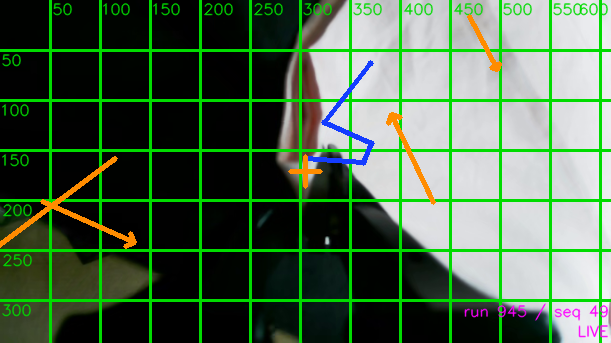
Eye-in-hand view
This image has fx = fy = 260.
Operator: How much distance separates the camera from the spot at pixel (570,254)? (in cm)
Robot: 20.6 centimetres
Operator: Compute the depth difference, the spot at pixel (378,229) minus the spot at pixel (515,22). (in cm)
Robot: -9.5 centimetres
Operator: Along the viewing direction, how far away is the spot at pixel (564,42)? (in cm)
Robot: 18.1 centimetres
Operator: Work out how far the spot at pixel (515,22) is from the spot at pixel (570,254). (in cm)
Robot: 18.6 centimetres
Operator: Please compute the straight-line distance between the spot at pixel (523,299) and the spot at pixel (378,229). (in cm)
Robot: 21.2 centimetres
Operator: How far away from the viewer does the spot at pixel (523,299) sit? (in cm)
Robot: 19.9 centimetres
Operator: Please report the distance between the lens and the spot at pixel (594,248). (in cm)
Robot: 21.5 centimetres
